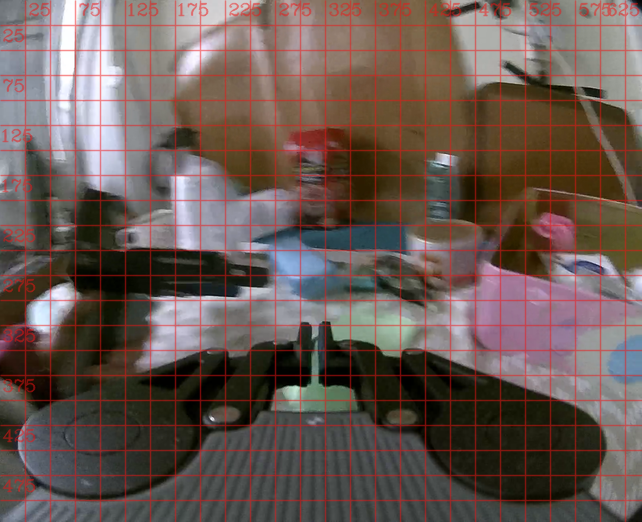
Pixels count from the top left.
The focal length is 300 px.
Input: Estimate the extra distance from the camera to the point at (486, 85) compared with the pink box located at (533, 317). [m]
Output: Something like 0.242 m.
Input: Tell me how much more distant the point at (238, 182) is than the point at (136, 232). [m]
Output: 0.244 m behind.
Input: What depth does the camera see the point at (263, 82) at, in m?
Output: Roughly 0.620 m from the viewpoint.
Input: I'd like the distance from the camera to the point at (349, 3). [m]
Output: Its depth is about 0.444 m.
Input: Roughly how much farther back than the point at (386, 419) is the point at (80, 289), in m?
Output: Approximately 0.114 m.
